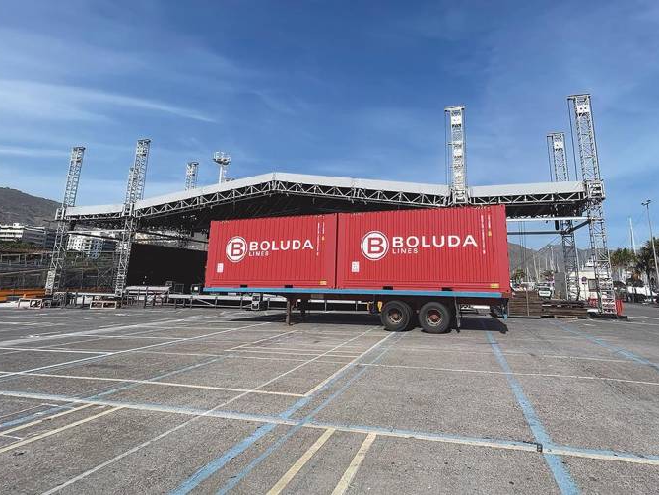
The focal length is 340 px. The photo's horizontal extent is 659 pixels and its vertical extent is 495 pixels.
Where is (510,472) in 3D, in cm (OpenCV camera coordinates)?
(169, 210, 299)

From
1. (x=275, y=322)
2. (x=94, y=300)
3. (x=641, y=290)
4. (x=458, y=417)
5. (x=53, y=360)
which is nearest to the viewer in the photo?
(x=458, y=417)

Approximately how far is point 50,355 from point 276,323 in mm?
8041

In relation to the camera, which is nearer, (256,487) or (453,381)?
(256,487)

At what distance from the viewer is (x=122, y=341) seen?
11.2 m

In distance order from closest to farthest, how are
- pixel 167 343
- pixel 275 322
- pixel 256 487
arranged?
pixel 256 487 < pixel 167 343 < pixel 275 322

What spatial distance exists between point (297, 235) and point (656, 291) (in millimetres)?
60956

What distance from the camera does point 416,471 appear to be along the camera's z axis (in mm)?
3097

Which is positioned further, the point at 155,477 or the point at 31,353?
the point at 31,353

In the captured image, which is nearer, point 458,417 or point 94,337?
point 458,417

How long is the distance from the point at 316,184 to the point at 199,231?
24.9 m

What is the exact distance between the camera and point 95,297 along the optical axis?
31273 millimetres

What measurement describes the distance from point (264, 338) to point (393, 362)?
512 cm

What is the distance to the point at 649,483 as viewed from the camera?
2.70 m

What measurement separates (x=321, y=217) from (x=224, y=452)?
11.1 m

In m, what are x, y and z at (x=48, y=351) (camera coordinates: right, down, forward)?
(-7.21, 2.71, 9.78)

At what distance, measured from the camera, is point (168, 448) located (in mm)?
3878

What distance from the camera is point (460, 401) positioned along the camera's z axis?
16.1ft

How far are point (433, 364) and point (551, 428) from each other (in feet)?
11.3

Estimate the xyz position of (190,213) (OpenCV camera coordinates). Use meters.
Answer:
(-14.78, -3.69, 39.03)

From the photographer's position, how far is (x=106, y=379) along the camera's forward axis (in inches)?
269

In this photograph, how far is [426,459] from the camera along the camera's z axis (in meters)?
3.31

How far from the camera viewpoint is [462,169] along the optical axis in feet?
84.5
